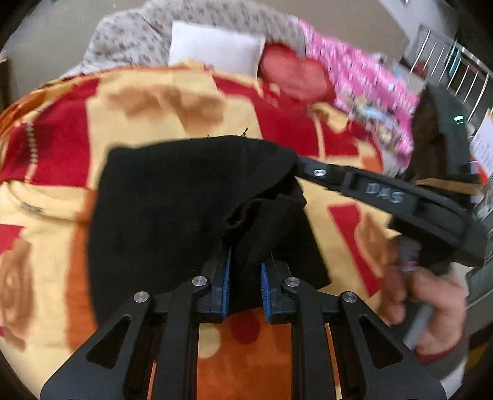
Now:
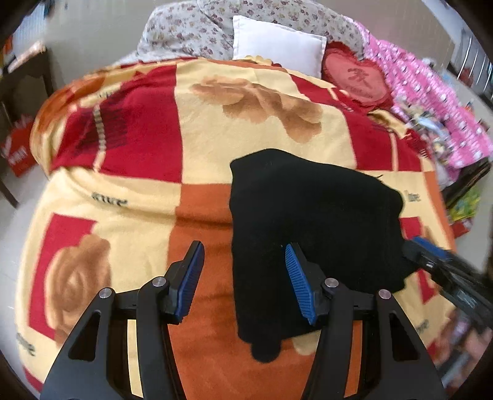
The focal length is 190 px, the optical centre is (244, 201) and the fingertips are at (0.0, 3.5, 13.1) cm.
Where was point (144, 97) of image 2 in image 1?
[65, 111]
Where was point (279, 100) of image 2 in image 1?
[180, 98]
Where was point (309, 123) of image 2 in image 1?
[210, 116]
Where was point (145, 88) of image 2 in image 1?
[69, 102]
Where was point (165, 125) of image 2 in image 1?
[79, 135]
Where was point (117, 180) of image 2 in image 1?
[40, 190]
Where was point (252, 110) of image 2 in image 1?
[152, 112]
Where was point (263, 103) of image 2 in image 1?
[163, 104]
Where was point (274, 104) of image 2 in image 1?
[173, 103]
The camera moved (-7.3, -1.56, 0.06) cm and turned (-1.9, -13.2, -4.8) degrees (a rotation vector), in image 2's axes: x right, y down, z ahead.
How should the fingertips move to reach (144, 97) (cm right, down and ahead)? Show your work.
In image 1: (65, 111)
Lens distortion: too large to triangulate
Depth ≈ 21.1 cm
Right of the camera ≈ -14.0 cm
Down from the camera ≈ -14.7 cm
Offset = (right, down, depth) - fingertips = (-14.0, -14.7, 21.1) - (0.0, 3.5, 13.1) = (-14.0, -18.2, 8.0) cm
Would closing now pinch that exact spot? no
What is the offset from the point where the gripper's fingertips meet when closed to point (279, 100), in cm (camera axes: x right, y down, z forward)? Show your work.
In image 1: (180, 98)
Lens distortion: too large to triangulate
Depth ≈ 23.4 cm
Right of the camera ≈ 5.0 cm
Down from the camera ≈ -14.1 cm
Offset = (right, down, depth) - fingertips = (5.0, -14.1, 23.4) - (0.0, 3.5, 13.1) = (5.0, -17.6, 10.3) cm
Would closing now pinch that exact spot? no
